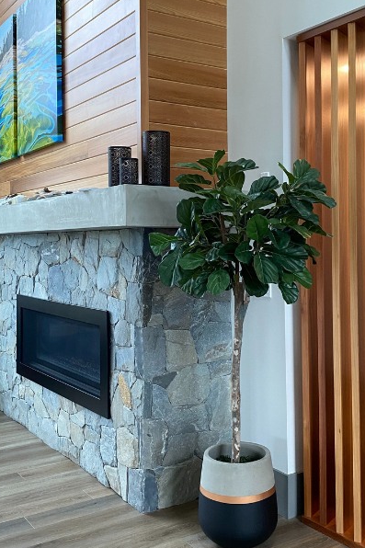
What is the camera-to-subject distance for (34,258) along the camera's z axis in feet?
13.5

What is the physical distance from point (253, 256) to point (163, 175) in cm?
68

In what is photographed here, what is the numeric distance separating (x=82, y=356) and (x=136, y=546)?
120cm

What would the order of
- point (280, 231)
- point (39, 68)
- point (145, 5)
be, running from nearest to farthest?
1. point (280, 231)
2. point (145, 5)
3. point (39, 68)

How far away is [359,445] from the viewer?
102 inches

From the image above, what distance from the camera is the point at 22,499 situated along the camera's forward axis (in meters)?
3.14

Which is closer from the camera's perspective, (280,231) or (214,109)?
(280,231)

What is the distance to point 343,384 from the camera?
106 inches

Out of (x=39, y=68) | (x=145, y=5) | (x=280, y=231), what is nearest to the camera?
(x=280, y=231)

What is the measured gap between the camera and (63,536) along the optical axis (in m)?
2.75

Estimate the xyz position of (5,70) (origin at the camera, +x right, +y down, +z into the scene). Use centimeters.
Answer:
(-127, -146, 448)

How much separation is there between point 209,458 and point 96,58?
2.05 metres

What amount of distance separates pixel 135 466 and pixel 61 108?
2051 mm

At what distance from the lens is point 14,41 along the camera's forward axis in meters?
4.32

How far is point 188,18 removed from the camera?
9.80ft

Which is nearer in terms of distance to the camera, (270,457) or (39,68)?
(270,457)

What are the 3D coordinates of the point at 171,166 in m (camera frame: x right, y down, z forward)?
(-0.05, -0.50, 2.95)

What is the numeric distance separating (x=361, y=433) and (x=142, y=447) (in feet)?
3.24

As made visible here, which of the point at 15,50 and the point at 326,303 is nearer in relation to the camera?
the point at 326,303

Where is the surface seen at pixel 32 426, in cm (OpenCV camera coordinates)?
(-99, 100, 421)

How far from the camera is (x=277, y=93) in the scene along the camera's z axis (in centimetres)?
283

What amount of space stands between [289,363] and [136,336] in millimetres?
703

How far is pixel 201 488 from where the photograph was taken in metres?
2.65
